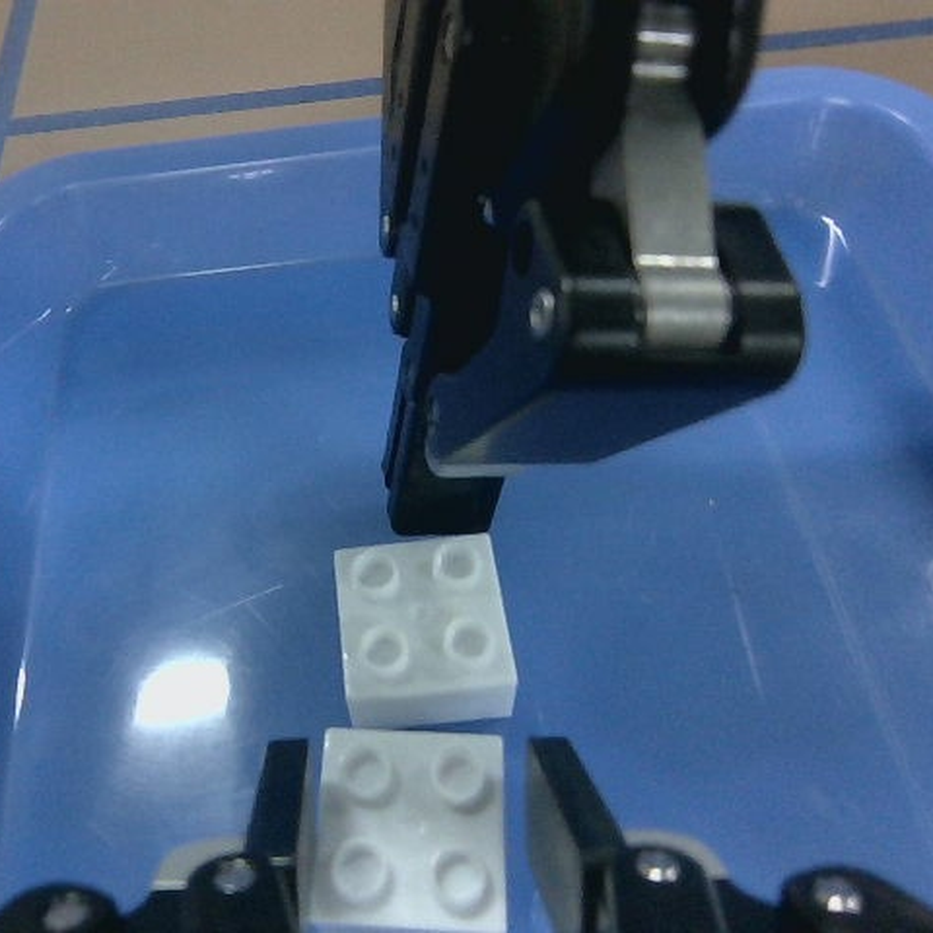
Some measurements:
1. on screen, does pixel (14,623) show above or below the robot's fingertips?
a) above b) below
a)
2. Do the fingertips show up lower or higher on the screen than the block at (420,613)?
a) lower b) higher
a)
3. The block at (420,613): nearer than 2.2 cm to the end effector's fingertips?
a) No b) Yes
a)
